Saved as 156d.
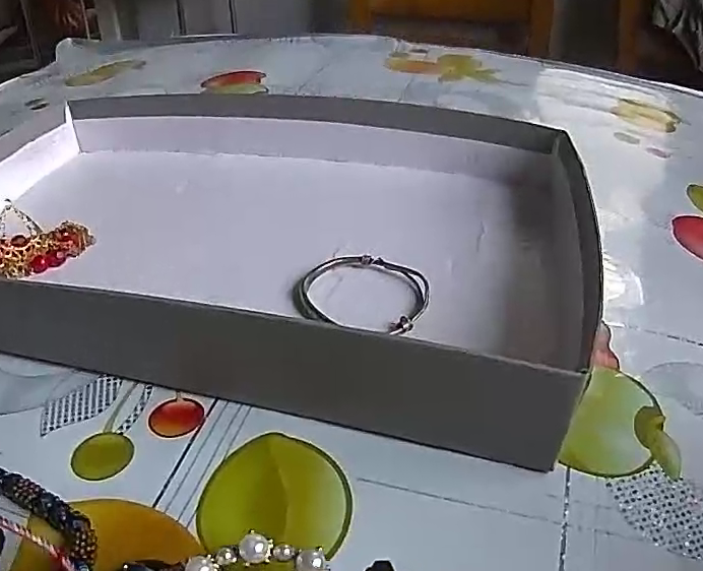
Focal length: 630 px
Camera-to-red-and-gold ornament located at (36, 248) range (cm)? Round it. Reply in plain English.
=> Around 25 centimetres.
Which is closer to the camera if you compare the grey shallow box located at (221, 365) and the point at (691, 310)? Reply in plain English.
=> The grey shallow box located at (221, 365) is the nearer one.
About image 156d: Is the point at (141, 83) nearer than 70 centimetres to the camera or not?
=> Yes.
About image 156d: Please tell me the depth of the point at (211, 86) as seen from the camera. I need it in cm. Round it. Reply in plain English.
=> It's roughly 48 centimetres from the lens.
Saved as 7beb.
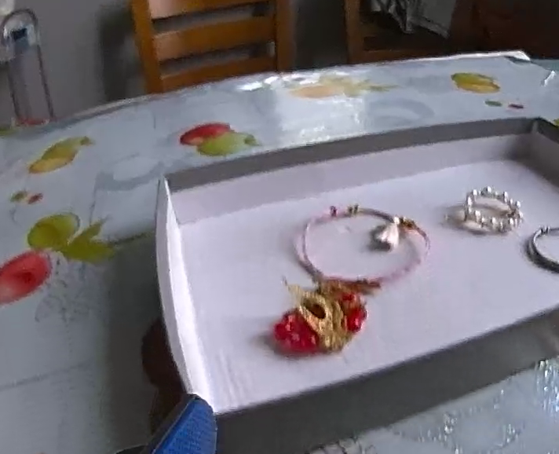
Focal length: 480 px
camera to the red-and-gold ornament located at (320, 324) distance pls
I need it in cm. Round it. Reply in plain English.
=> It's about 21 centimetres away.
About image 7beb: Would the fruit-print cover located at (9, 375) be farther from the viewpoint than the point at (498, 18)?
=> No.
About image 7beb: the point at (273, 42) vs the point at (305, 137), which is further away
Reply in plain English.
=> The point at (273, 42) is farther.
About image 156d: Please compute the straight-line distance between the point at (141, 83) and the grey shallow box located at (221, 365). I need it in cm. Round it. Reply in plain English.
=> Just about 42 centimetres.
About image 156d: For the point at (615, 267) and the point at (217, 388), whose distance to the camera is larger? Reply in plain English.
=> The point at (615, 267) is further.
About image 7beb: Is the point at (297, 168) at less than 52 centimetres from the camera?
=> Yes.
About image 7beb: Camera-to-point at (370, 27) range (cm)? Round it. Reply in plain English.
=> Around 116 centimetres.
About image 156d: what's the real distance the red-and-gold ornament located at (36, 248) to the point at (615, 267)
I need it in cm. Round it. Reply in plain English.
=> It's about 25 centimetres.
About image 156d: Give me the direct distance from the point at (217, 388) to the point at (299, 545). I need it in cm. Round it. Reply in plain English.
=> I'd say 6 centimetres.
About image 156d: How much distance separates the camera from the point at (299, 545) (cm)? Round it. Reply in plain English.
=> Close to 15 centimetres.
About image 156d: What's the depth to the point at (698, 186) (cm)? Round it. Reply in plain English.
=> Maybe 35 centimetres.
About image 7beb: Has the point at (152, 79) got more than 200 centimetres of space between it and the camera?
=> No.
